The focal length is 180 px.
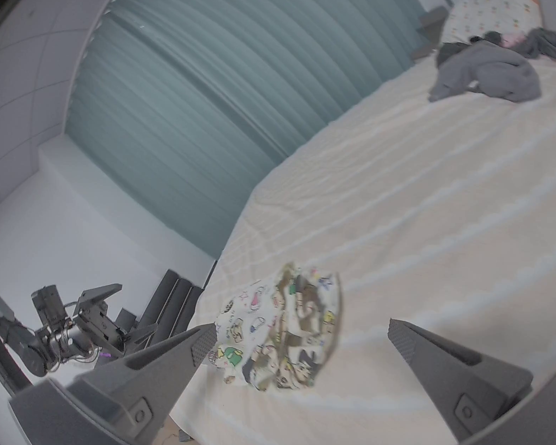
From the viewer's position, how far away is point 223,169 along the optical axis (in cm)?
167.7

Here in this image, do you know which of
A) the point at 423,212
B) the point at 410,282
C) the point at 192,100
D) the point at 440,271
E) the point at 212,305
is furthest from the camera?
the point at 192,100

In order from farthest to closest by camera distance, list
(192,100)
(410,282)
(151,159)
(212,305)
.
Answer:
(151,159) → (192,100) → (212,305) → (410,282)

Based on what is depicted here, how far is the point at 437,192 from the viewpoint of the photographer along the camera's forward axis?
0.214m

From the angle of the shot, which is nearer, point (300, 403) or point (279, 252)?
point (300, 403)

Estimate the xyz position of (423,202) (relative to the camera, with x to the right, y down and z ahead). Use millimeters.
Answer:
(219, -34, 226)

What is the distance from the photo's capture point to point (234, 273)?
62.0 cm

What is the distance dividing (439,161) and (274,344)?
15.68 inches

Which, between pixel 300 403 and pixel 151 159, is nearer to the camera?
pixel 300 403

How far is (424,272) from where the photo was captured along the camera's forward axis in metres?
0.170

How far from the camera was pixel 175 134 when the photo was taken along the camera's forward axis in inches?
59.24

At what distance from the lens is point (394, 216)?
25.9cm

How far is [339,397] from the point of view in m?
0.140

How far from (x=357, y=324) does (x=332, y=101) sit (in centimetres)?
149.6

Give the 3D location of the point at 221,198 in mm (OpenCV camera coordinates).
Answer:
(-585, -248, 1869)

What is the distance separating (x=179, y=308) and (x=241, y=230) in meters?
1.508

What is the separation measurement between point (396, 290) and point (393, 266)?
1.44 inches

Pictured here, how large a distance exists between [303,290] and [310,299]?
0.053 feet

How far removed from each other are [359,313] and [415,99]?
0.670 meters

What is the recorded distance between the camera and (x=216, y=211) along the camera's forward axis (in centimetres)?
197.7

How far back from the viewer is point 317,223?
0.427 metres

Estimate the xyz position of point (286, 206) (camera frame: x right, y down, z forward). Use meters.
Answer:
(0.030, -0.058, 0.657)

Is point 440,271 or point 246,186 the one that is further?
point 246,186
